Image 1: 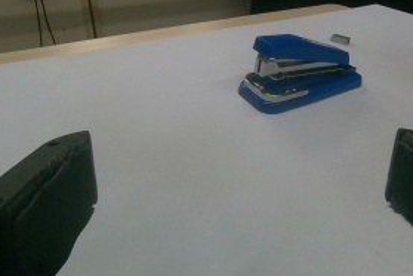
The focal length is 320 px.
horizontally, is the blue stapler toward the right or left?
Right
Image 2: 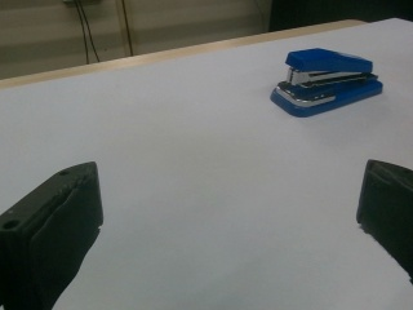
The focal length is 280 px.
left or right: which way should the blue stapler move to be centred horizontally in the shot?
Left
